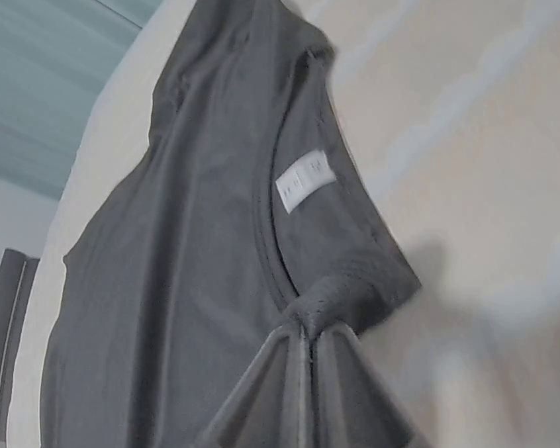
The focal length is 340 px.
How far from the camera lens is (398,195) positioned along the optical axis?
0.452 feet

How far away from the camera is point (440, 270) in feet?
0.382

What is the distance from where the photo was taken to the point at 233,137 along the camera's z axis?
250mm

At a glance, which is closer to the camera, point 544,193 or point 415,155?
point 544,193

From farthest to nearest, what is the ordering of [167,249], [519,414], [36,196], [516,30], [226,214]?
[36,196] > [167,249] > [226,214] > [516,30] > [519,414]

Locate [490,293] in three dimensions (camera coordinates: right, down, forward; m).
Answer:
(0.067, 0.025, 0.101)

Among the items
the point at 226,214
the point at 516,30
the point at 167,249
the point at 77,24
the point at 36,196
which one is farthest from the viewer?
the point at 36,196

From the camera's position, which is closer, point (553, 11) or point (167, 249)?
point (553, 11)

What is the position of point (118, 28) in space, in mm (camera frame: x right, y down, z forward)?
(-818, -919, 1425)

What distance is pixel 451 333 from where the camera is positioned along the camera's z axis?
10.7 cm

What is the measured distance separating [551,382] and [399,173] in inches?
3.76

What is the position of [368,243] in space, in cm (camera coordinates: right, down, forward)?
(3.5, 0.8, 13.6)

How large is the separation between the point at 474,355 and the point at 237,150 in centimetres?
19.3

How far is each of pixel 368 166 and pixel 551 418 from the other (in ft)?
0.392

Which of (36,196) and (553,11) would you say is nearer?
(553,11)

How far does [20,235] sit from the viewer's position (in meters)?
2.092

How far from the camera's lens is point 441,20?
0.453ft

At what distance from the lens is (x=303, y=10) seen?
24.0 centimetres

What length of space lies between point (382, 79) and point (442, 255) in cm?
9.6

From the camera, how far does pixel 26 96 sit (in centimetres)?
168.5

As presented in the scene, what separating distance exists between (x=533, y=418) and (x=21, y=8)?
207.9 cm

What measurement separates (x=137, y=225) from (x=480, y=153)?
323mm

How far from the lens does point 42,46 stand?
4.717ft
